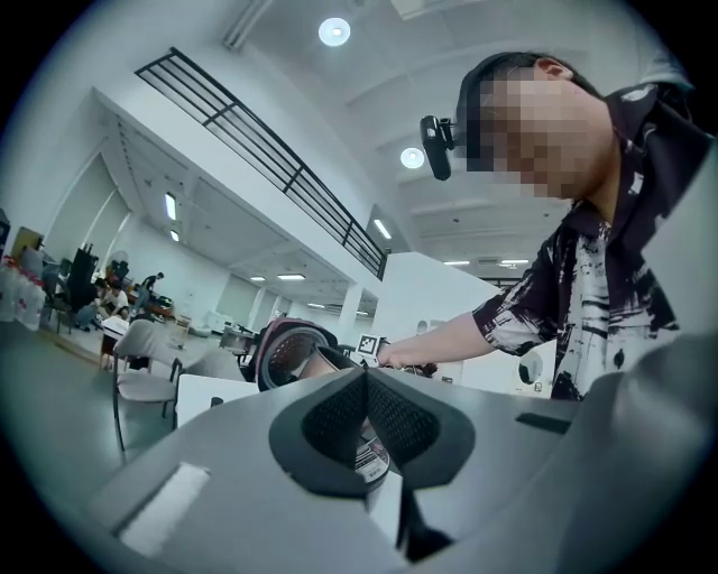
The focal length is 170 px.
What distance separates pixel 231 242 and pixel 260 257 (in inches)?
33.01

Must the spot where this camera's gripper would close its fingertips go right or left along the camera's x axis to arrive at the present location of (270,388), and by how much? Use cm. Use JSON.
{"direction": "left", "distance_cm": 27.1}

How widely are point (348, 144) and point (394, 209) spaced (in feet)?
8.198

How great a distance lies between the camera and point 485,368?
2458 millimetres

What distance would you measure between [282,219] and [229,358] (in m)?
1.866

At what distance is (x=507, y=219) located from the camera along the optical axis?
4704 mm

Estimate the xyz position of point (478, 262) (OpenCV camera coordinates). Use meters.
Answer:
(5.715, -1.056, 7.250)

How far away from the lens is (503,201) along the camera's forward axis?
4260 mm

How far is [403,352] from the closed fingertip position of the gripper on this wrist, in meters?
0.399

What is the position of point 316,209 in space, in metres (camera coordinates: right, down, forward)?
(-0.824, -1.419, 2.968)

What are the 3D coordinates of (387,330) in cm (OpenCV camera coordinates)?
(60.6, 104.0, 374.7)

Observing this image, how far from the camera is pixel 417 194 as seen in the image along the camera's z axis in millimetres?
5314

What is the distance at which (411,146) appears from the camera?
3.826 metres

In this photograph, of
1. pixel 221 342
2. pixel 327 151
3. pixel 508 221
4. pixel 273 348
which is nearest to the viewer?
pixel 273 348

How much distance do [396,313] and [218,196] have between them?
4173 millimetres

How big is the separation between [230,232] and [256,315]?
4.181 metres

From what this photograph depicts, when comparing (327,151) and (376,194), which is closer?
(327,151)

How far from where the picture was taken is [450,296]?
3.341m

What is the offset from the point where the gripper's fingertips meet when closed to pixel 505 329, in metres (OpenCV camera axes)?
(0.337, 0.053, 0.216)

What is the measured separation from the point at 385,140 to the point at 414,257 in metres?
3.392

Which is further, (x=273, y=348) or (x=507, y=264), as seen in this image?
(x=507, y=264)

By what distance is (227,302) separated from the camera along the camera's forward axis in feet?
18.368

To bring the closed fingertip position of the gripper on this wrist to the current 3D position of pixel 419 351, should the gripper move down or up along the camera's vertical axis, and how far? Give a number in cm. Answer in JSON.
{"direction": "down", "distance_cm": 13.5}

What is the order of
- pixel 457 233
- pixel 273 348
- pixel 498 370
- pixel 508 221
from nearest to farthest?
pixel 273 348
pixel 498 370
pixel 508 221
pixel 457 233

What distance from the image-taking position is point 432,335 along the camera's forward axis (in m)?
0.442

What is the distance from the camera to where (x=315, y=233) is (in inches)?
105.74

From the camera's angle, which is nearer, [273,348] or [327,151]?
[273,348]
